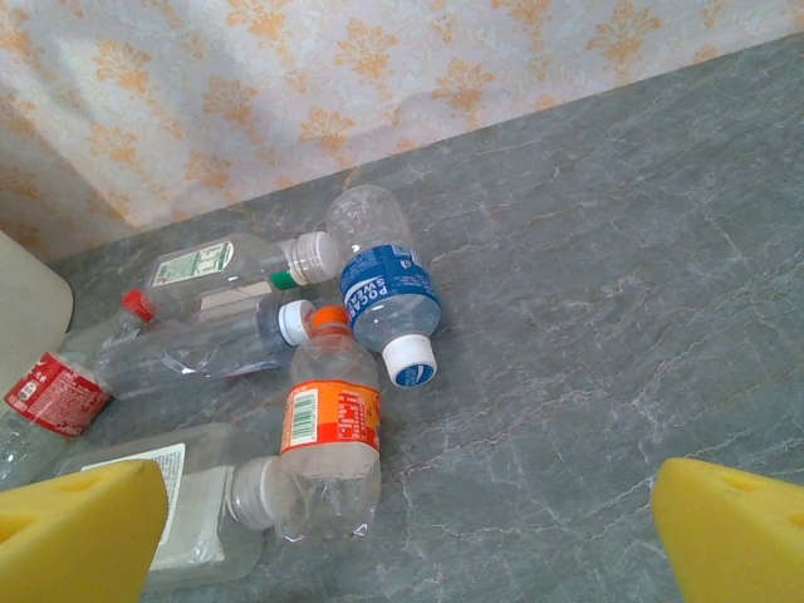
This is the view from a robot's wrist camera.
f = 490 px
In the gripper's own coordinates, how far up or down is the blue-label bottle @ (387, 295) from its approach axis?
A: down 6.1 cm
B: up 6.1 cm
A
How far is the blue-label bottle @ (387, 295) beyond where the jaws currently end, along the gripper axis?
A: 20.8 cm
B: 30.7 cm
A
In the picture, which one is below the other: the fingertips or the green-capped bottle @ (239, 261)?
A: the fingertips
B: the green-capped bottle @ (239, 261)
A
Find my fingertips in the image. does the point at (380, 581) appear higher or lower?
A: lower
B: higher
A
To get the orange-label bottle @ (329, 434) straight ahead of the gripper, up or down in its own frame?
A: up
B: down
B
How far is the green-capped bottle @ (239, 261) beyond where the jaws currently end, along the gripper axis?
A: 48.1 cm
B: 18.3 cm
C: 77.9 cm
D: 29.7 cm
D
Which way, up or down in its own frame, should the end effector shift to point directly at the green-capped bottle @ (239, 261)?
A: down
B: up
A
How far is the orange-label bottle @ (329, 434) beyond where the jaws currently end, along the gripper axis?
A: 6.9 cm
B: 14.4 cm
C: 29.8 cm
B
